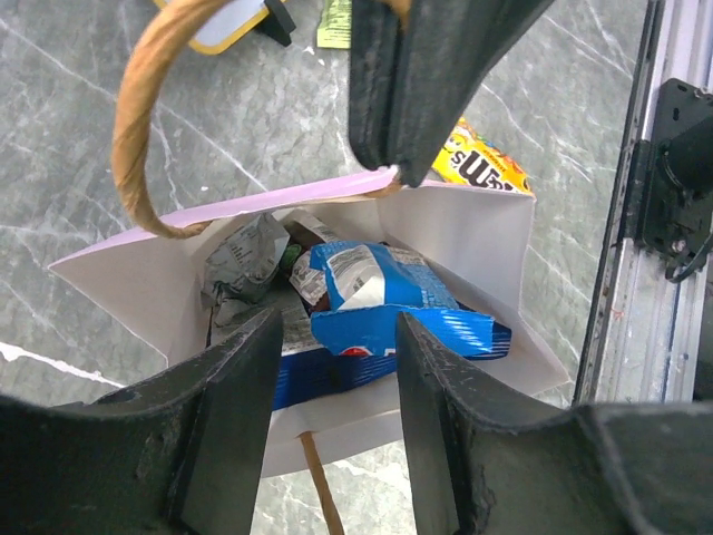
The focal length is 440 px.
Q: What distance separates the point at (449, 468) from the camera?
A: It's roughly 3.0 in from the lens.
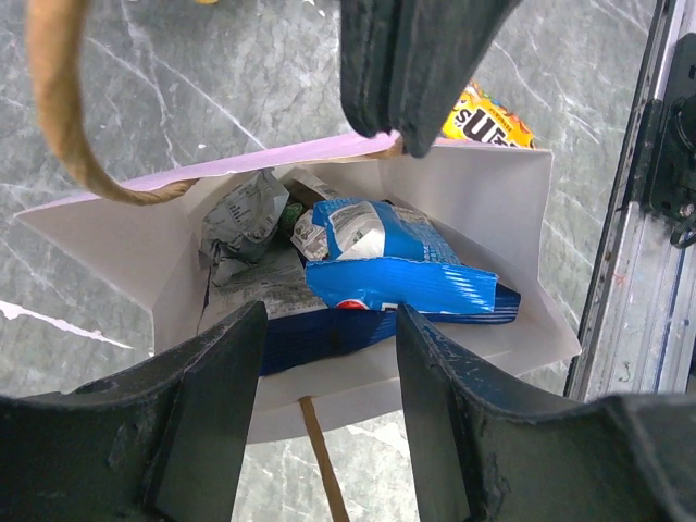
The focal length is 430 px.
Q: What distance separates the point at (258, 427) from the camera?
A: It's roughly 5.7 in from the lens.
